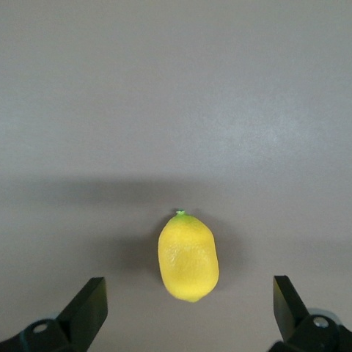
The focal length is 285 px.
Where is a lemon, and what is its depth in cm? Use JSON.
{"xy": [188, 257], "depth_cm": 25.4}
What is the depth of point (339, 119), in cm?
30.9
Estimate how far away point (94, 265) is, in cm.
31.4
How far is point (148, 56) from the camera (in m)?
0.30
